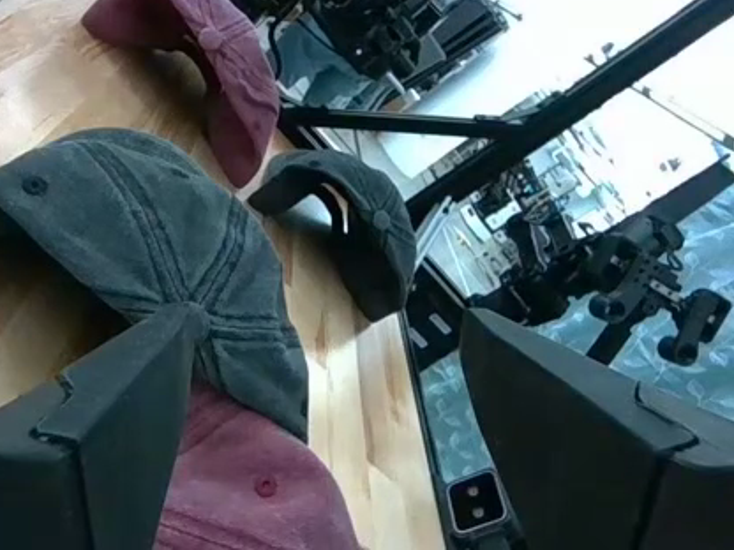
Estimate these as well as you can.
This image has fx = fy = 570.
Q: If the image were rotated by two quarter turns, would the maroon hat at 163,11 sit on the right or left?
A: Right
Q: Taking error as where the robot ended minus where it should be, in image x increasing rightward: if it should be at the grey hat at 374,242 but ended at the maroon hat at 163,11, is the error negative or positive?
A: Negative
